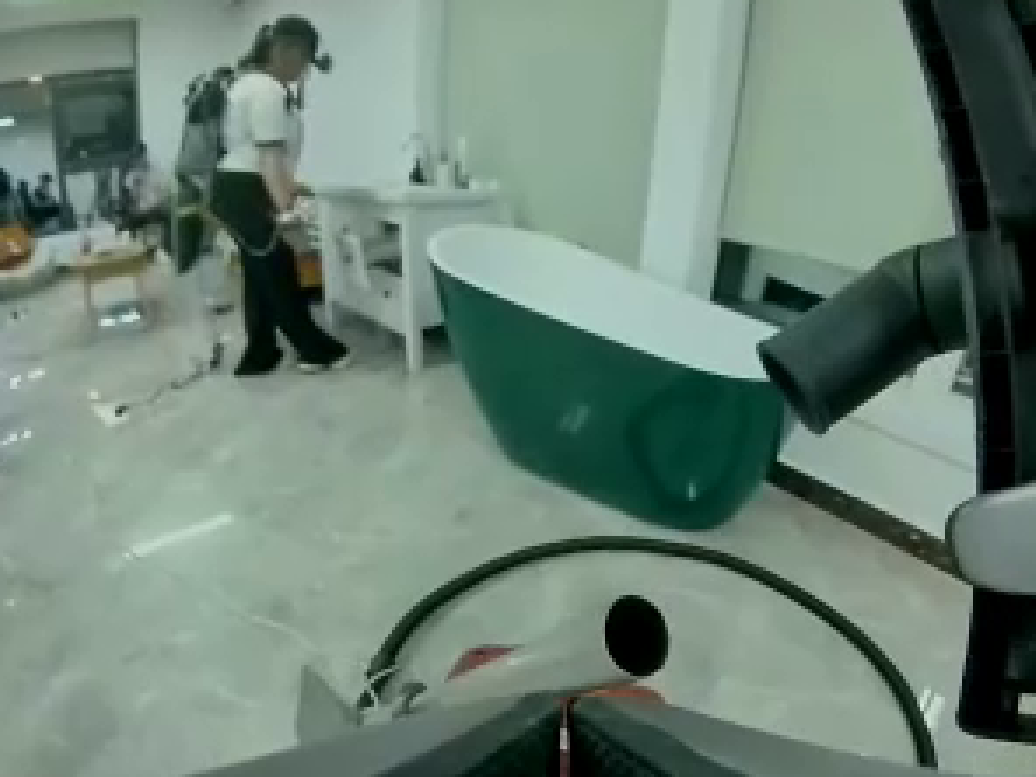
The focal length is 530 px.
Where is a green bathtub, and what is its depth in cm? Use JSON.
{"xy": [617, 386], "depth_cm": 131.6}
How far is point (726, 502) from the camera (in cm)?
145.6
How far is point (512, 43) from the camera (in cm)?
213.7
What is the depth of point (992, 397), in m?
0.126
